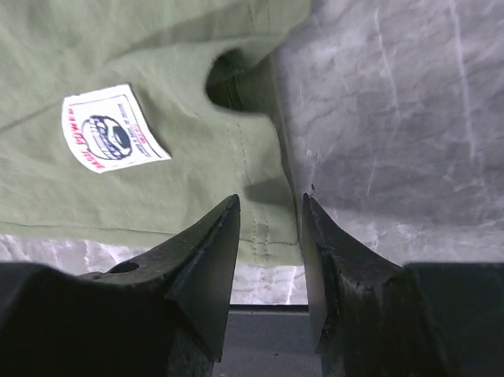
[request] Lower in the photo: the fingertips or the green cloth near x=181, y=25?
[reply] the fingertips
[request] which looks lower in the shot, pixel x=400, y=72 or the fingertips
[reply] the fingertips
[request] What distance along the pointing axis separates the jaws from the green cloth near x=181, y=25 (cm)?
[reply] 4.0
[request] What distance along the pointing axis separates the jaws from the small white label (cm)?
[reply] 2.2
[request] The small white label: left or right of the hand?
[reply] left
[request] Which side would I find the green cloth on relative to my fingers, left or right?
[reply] left
